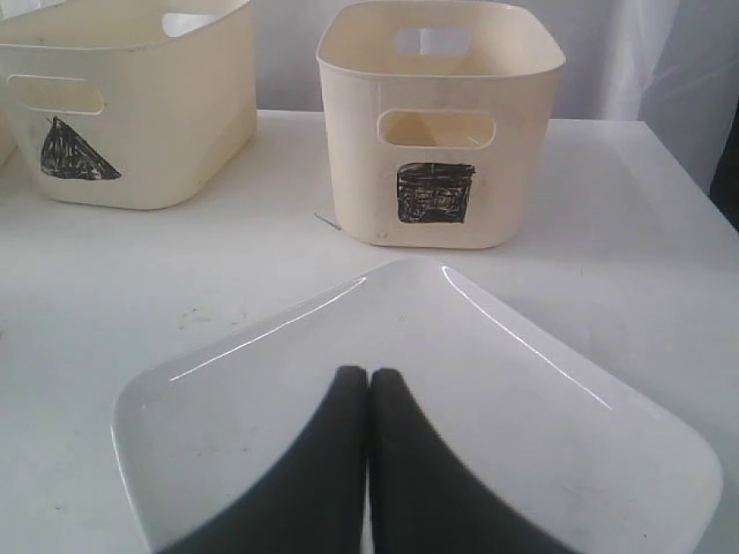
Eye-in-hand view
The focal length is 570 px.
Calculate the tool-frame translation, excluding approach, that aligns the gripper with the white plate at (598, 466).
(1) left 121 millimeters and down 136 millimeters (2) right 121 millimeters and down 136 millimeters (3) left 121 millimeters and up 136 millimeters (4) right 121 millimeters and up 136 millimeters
2
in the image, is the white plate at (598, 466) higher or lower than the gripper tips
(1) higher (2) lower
2
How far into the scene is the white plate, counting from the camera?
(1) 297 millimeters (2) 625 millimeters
1
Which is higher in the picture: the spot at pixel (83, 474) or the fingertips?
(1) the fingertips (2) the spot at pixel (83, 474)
1
